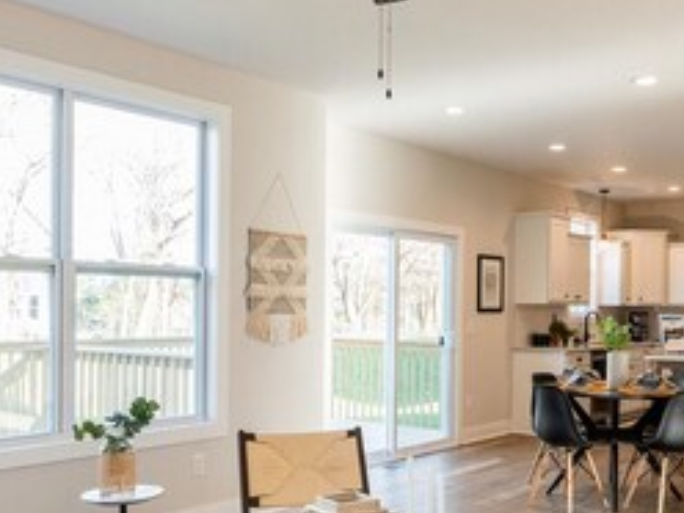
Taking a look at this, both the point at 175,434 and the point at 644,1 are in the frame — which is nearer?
the point at 644,1

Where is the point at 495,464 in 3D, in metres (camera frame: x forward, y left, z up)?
(6.46, -1.28, -1.73)

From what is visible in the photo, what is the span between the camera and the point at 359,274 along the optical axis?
6.80 meters

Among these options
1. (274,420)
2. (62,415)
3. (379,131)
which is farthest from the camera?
(379,131)

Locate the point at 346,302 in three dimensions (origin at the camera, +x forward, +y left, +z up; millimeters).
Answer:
(6721, -64, -394)

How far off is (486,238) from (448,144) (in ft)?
4.31

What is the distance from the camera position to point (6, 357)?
4.12 m

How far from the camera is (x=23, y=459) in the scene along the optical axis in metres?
4.00

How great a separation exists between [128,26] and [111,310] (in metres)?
1.47

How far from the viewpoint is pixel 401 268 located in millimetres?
7038

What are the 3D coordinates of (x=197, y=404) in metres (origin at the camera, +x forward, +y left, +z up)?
(4.85, 0.83, -0.88)

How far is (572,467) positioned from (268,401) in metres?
2.06

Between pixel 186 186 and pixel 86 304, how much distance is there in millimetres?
932

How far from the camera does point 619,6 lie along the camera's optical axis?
3.71 m

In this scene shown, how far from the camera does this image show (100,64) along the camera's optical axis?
444 centimetres

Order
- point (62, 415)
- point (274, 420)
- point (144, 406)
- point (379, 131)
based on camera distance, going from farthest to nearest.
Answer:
1. point (379, 131)
2. point (274, 420)
3. point (62, 415)
4. point (144, 406)

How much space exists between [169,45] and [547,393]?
3.06 metres

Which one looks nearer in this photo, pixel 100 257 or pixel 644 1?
pixel 644 1

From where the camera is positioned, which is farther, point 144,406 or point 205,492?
point 205,492

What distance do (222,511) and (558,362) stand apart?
4374mm

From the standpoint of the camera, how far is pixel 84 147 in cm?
447

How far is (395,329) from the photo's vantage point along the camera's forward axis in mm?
6916

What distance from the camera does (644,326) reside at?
9797mm
